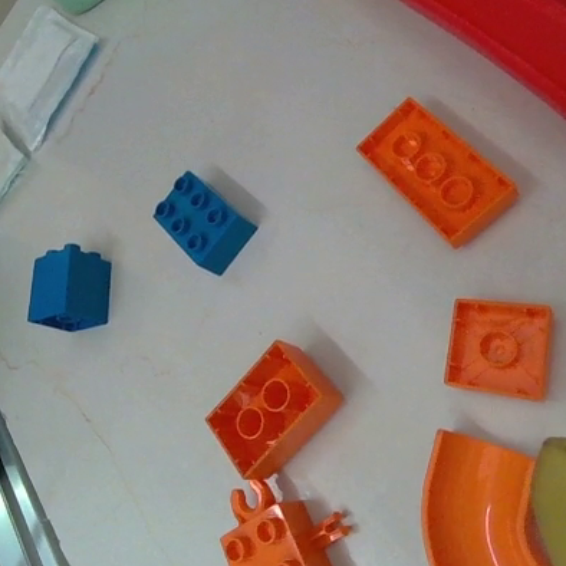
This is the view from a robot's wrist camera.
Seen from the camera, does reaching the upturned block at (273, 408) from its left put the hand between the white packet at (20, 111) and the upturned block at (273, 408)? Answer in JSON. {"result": "yes"}
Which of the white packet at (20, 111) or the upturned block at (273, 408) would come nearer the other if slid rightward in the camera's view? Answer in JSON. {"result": "the white packet"}
